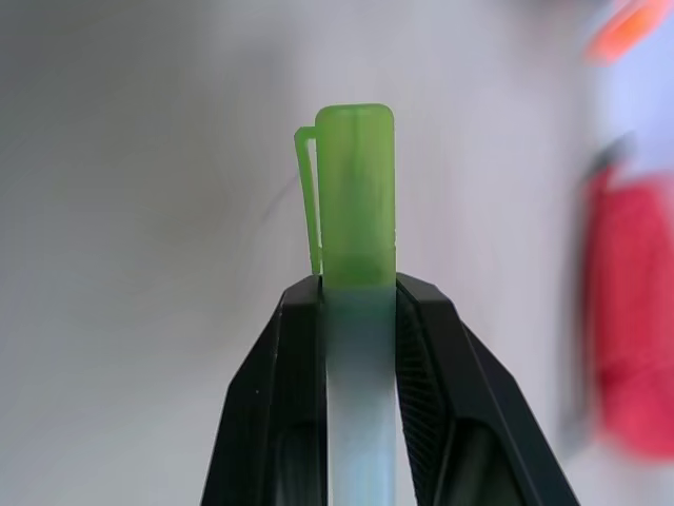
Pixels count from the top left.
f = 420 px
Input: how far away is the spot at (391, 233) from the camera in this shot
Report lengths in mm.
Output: 83 mm
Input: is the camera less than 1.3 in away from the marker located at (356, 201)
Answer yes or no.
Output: No
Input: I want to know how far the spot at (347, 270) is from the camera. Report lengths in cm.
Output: 8.3 cm
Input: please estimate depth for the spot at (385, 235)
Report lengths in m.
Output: 0.082 m
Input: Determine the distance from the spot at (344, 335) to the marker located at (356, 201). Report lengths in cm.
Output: 2.7 cm
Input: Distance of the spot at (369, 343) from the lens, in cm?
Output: 8.6 cm
